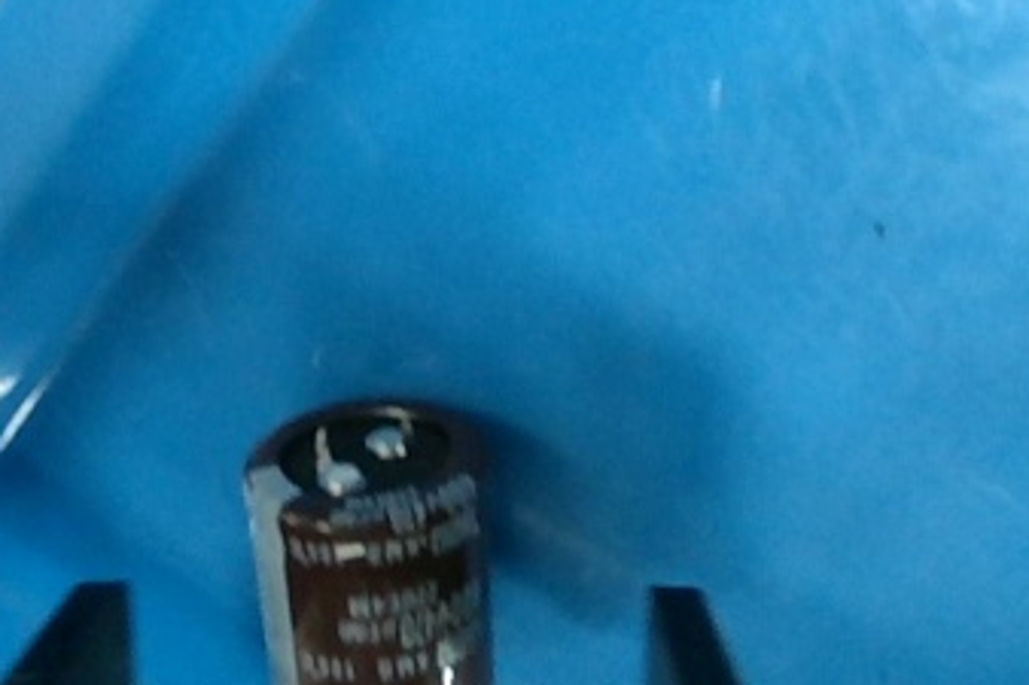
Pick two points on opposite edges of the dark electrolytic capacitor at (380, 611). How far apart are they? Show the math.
Physical size: about 2.7 cm
Endpoints: (266, 617), (488, 606)
Size in pixels = sqrt((488 - 266)^2 + (617 - 606)^2) = 222 px
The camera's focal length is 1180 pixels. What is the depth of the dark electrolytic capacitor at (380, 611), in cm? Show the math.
Distance = focal length * physical size / size in pixels = 1180 * 2.7 / 222 = 14.4 cm
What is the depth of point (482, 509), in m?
0.144
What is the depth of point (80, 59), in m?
0.117
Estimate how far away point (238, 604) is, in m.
0.173
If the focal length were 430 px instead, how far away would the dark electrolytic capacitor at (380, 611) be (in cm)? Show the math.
Distance = focal length * physical size / size in pixels = 430 * 2.7 / 222 = 5.2 cm
